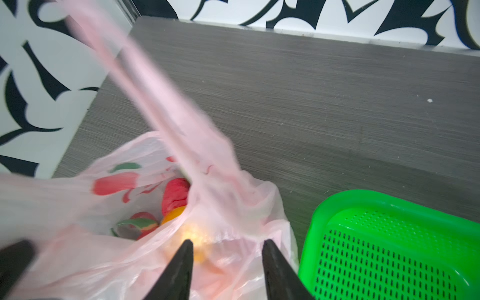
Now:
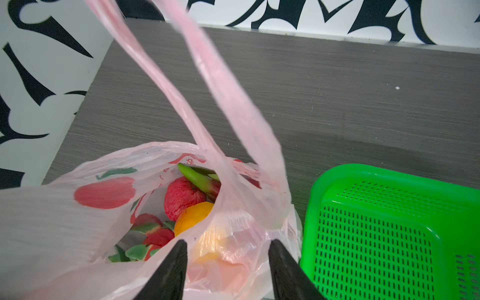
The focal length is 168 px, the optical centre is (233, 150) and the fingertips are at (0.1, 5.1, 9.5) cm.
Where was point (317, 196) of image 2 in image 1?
[321, 219]
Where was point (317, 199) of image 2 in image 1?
[321, 222]
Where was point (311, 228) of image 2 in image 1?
[310, 252]
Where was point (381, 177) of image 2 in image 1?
[399, 209]
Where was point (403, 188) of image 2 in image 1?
[425, 225]
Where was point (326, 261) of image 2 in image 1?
[327, 292]
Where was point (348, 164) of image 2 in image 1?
[359, 190]
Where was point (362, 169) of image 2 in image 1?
[375, 197]
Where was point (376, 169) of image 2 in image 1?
[392, 199]
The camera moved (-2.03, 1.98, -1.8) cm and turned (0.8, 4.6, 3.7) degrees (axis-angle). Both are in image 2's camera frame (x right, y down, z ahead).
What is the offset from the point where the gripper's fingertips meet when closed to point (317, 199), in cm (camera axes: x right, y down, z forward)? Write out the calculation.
In image 1: (321, 222)
Lens distortion: small, but non-square pixels can throw off triangulation
Estimated depth ~ 21.4 cm
Right of the camera ~ 10.8 cm
Down from the camera ~ 5.8 cm
Offset = (right, down, depth) - fingertips = (10.8, 5.8, 21.4) - (0.1, 5.1, 9.5) = (10.7, 0.7, 11.9) cm
Between the fingers? no
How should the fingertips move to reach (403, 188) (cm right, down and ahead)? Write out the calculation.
In image 1: (425, 225)
Lens distortion: small, but non-square pixels can throw off triangulation
Estimated depth ~ 21.5 cm
Right of the camera ~ 22.0 cm
Down from the camera ~ 4.5 cm
Offset = (right, down, depth) - fingertips = (22.0, 4.5, 21.5) - (0.1, 5.1, 9.5) = (21.9, -0.6, 12.0) cm
Between the fingers? no
